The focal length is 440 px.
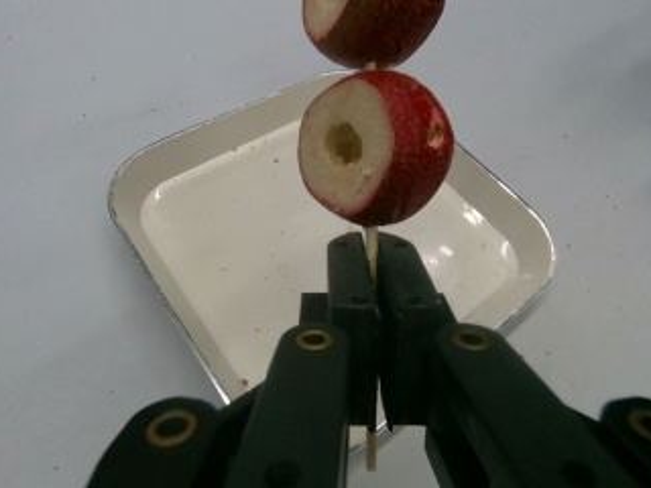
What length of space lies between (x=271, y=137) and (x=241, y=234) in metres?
0.061

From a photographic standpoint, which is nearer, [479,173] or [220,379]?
[220,379]

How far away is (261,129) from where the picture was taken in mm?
222

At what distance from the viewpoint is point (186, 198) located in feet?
0.657

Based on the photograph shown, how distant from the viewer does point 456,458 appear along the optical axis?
0.067 metres

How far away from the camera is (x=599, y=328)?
0.190m

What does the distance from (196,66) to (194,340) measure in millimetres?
169

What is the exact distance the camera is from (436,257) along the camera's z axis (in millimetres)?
197

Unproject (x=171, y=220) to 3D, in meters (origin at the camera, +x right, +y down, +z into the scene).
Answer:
(-0.068, -0.010, 0.194)

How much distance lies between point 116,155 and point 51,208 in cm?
3.9

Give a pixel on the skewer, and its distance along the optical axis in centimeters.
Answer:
(371, 249), 9.4 centimeters

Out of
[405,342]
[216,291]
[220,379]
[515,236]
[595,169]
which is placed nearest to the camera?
[405,342]

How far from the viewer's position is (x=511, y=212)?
202 millimetres

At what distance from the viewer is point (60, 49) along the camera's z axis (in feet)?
0.815

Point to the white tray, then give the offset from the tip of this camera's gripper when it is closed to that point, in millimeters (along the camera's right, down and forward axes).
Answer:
(196, 153), offset (-70, -50, 94)

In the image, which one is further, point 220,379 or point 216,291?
point 216,291

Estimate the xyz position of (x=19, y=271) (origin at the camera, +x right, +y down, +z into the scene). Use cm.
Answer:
(-12.5, 1.1, 17.7)

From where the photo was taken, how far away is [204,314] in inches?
6.81

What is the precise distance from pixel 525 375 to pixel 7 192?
22.2cm
